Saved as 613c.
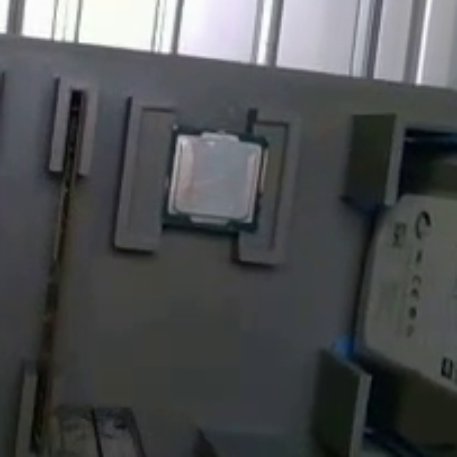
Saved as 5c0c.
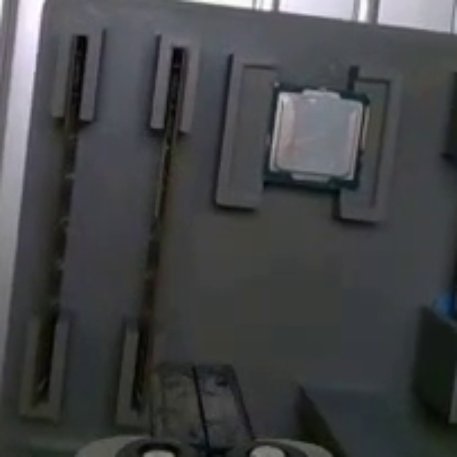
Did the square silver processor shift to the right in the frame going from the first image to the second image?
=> Yes
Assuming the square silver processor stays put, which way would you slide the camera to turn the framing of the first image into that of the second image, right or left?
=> Left
